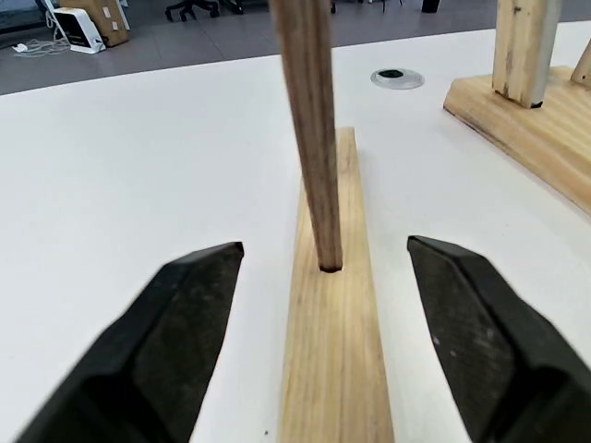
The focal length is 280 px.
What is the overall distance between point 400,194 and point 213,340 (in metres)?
0.18

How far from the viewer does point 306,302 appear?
12.4 cm

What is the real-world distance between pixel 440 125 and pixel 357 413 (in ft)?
0.90

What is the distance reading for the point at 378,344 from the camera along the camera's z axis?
0.367ft

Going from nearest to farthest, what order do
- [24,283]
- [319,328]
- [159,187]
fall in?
1. [319,328]
2. [24,283]
3. [159,187]

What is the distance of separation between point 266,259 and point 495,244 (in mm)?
145

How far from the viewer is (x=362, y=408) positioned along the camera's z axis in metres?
0.10

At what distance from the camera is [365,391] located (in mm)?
102

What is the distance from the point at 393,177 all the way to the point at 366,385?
0.17 m

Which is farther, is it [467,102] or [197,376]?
[467,102]

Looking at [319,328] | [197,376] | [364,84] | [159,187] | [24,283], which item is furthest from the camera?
[364,84]

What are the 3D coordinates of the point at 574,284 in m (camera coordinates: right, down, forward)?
(0.151, 0.027, 0.156)

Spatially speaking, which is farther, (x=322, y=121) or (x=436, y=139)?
(x=436, y=139)

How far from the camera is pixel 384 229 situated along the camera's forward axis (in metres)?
0.19

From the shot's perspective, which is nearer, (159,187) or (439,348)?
(439,348)

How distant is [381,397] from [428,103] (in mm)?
312

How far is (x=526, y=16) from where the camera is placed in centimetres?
20.5

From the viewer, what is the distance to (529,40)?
211 mm

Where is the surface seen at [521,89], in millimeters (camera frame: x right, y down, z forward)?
(180, -124, 235)

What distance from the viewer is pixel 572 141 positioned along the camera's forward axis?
203mm

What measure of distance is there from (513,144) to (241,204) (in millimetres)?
230

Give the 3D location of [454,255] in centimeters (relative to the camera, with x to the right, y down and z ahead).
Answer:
(3.7, 0.5, 7.1)

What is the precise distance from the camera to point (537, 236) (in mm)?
180
